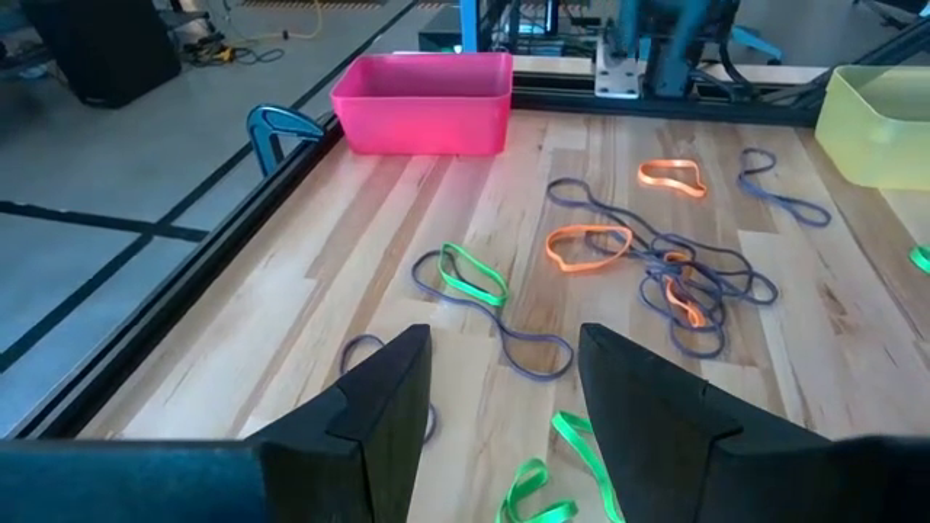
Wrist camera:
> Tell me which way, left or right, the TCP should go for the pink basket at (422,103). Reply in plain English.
Horizontally, the pink basket is offset from the gripper to the left.
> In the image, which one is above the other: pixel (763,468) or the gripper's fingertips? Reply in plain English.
The gripper's fingertips appear above pixel (763,468) in the image.
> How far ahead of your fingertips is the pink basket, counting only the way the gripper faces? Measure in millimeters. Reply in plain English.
Projected onto the approach axis, the distance from the fingertips to the pink basket comes to 388 mm.
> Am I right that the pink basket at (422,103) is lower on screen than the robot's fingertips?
No.
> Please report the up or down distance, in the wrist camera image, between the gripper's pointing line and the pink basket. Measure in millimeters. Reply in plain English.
In the tool frame, the pink basket's up/down displacement from the approach line is 47 mm up.
